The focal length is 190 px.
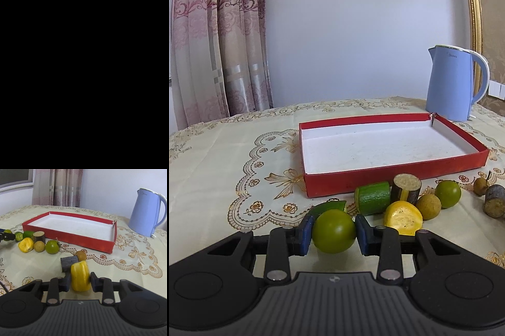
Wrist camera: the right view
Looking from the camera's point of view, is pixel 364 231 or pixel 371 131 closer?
pixel 364 231

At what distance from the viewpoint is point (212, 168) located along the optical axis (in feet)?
0.990

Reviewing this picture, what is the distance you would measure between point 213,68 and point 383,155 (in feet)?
2.731

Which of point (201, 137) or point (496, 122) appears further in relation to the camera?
point (496, 122)

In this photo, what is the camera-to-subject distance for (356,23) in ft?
3.116

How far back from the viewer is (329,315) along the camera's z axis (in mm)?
43

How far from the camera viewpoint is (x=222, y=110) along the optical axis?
2.466ft

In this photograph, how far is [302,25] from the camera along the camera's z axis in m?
0.985

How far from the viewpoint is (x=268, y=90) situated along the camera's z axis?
1.211 metres

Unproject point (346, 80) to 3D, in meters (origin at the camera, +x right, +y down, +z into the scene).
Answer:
(0.063, -0.562, 1.158)

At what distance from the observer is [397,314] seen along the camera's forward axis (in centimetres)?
4.1

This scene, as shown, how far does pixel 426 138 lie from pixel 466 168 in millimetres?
125

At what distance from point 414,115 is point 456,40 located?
0.866 meters

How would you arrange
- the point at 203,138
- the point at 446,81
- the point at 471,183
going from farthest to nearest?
the point at 446,81
the point at 203,138
the point at 471,183

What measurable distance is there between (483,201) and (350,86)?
44.35 inches

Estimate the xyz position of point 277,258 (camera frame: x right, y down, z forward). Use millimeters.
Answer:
(-24, 37, 69)

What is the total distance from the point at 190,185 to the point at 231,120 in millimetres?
337

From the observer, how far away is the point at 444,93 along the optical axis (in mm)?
481

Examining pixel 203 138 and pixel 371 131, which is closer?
pixel 371 131

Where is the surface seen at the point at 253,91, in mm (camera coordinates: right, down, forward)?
(-478, -444, 985)

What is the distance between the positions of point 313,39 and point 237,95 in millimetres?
621

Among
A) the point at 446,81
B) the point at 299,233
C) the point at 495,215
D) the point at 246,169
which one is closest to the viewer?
the point at 299,233

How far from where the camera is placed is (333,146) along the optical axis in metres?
0.344
